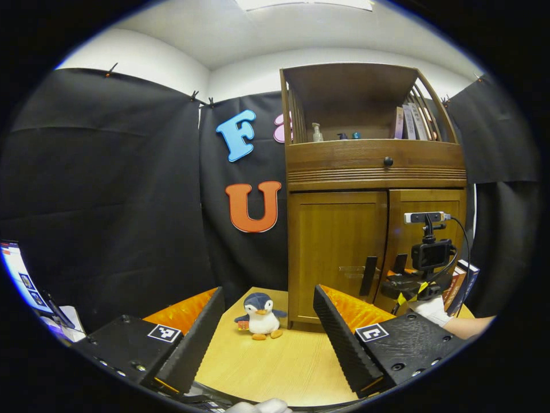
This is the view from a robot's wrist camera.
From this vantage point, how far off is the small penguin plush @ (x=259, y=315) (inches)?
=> Around 19.1 inches.
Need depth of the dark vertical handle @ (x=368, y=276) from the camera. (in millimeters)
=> Around 393 millimeters.
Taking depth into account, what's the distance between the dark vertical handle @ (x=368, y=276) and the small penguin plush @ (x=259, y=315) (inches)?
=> Around 14.0 inches.
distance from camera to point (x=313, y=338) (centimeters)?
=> Around 46.1 centimeters.
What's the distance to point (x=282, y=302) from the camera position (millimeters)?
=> Around 738 millimeters.
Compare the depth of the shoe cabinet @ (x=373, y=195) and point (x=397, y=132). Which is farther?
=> Point (x=397, y=132).
